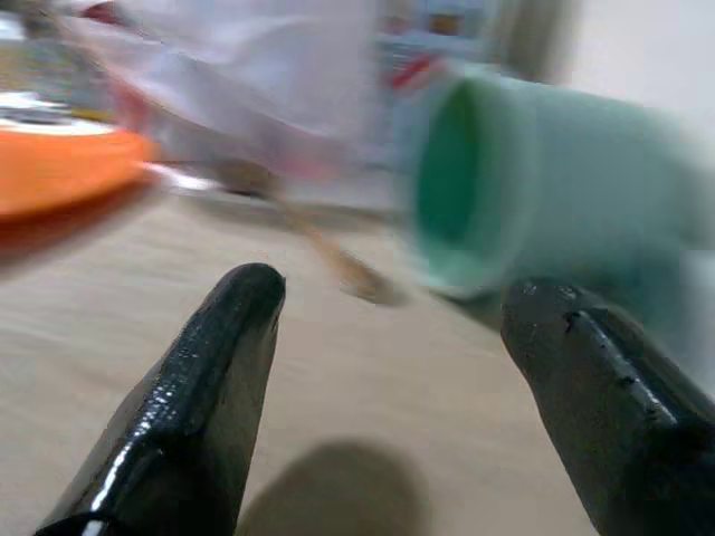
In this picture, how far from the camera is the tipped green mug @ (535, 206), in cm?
Its depth is about 14.6 cm.
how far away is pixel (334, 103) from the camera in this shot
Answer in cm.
Close to 30.0 cm.
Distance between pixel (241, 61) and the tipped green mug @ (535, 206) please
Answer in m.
Roughly 0.203 m in a straight line.
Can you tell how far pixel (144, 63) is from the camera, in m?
That's 0.264 m.
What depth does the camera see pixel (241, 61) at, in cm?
26.7 cm, roughly.
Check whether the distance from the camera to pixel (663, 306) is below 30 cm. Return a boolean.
True
